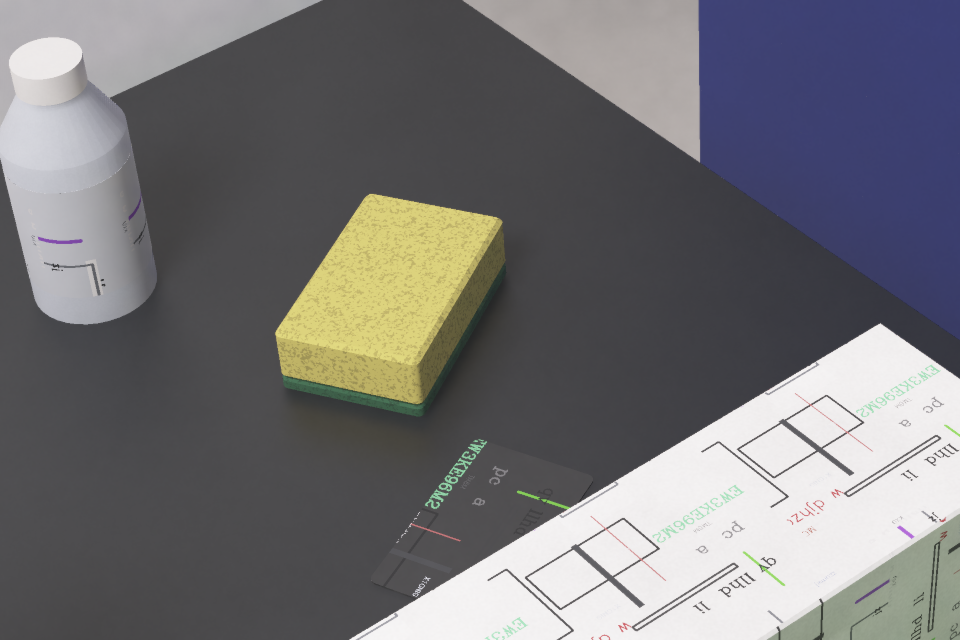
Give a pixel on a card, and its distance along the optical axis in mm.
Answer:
(478, 515), 941 mm

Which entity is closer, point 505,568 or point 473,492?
point 505,568

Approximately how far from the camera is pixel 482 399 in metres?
0.992

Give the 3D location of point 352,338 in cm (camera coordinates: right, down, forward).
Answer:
(-5.2, 0.7, 97.9)

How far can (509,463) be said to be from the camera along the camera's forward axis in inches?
37.85

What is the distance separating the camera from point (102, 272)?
3.375ft

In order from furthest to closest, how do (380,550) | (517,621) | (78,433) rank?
(78,433)
(380,550)
(517,621)

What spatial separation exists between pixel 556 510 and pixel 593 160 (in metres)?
0.226

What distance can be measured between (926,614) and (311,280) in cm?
48.8

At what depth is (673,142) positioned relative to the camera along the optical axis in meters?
2.311

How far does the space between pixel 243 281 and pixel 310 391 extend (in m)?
0.083

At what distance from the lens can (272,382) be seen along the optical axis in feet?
3.309

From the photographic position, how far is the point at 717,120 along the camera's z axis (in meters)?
1.463

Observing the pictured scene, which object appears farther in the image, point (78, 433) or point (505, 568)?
point (78, 433)

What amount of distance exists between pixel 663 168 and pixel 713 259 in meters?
0.069

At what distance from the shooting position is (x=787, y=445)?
0.566m

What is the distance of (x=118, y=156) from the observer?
1.005 m

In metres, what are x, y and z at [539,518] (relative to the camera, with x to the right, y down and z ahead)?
(0.023, 0.077, 0.937)
